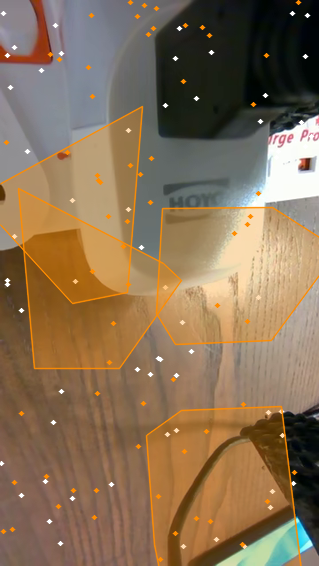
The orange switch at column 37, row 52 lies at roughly 7.1 cm from the camera.
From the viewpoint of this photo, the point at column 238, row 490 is 22.0 cm away.
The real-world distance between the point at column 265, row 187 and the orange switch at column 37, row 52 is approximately 6.6 cm.
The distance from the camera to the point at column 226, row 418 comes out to 18.6 cm.
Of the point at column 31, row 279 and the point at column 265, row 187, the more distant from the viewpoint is the point at column 31, row 279.
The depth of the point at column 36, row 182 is 7.8 cm.
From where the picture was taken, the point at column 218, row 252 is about 7.3 cm away.
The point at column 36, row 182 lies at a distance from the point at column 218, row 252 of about 5.3 cm.
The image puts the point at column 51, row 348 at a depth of 12.7 cm.
